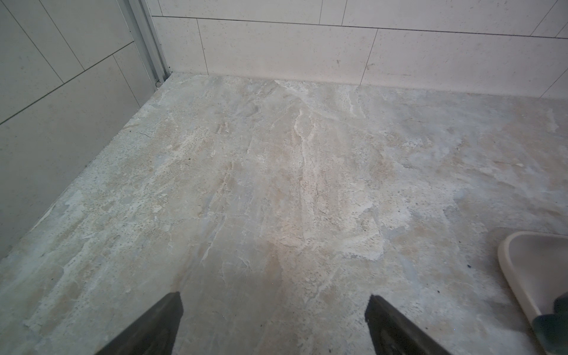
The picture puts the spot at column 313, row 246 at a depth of 17 cm.
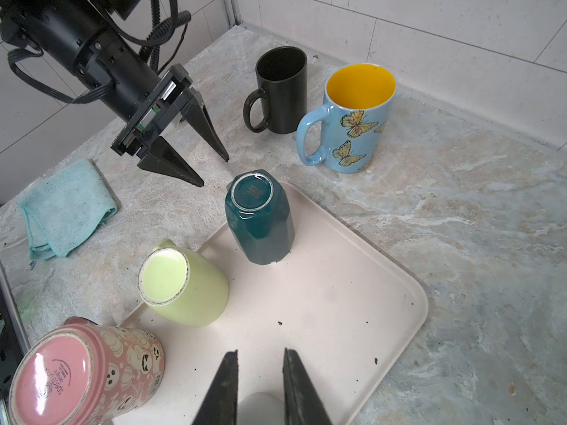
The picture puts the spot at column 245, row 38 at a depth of 61 cm.
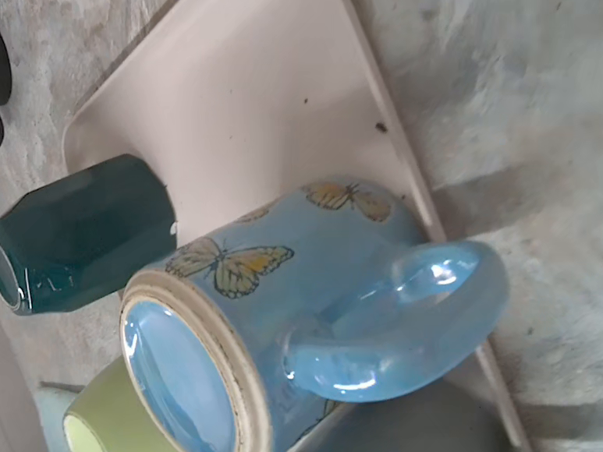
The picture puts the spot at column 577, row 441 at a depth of 25 cm.
